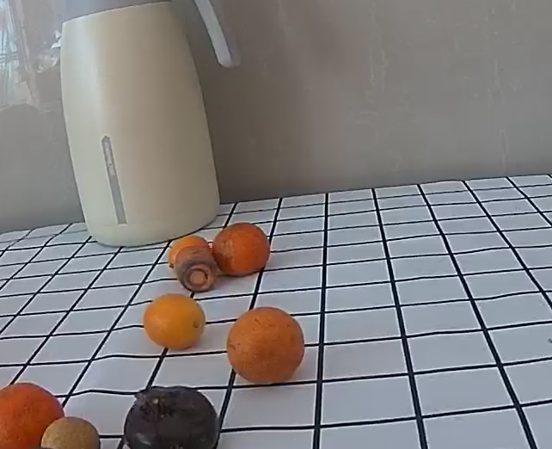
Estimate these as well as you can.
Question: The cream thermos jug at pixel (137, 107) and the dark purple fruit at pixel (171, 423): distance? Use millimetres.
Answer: About 348 mm

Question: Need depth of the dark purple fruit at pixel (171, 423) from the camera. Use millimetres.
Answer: About 266 mm

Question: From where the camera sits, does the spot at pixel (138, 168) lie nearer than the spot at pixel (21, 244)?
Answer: Yep

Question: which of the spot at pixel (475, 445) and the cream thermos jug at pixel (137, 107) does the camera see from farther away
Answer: The cream thermos jug at pixel (137, 107)

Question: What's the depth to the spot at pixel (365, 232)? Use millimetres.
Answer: About 533 mm

